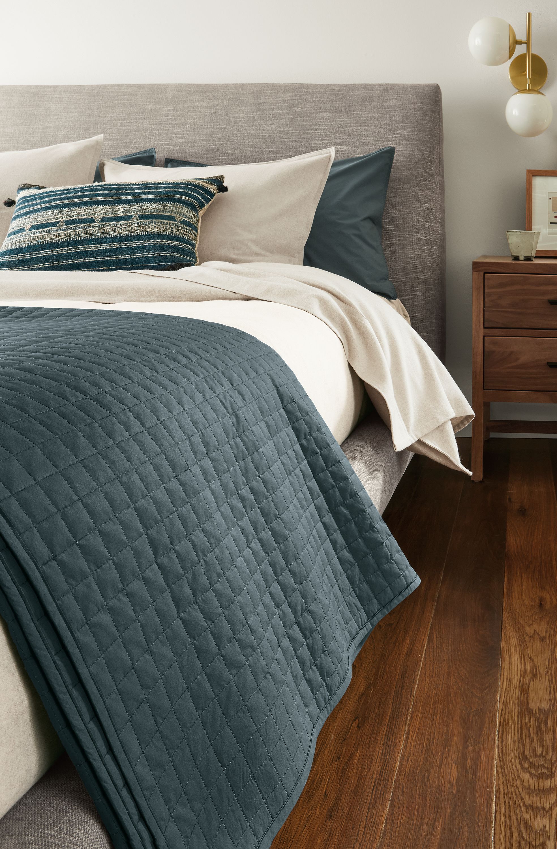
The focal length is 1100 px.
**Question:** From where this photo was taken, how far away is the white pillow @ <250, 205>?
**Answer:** 3048mm

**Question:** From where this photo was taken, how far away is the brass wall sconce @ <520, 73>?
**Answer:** 3360mm

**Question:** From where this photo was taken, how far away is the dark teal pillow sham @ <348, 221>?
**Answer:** 3168mm

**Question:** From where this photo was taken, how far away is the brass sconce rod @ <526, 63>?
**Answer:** 3322mm

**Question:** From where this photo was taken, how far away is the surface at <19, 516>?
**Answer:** 1660mm

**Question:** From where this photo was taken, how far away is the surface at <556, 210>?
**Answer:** 3356mm

